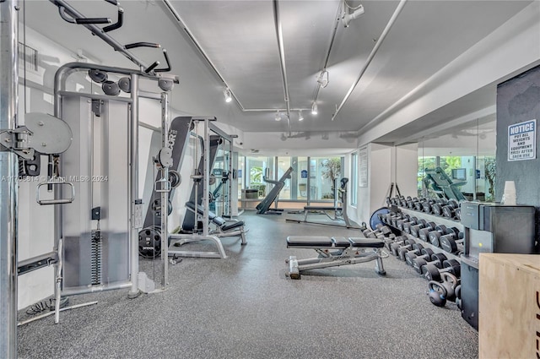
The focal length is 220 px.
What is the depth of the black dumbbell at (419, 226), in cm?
347.5
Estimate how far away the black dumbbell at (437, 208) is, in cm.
343.6
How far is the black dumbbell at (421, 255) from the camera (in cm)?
301.1
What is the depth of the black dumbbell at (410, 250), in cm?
325.3
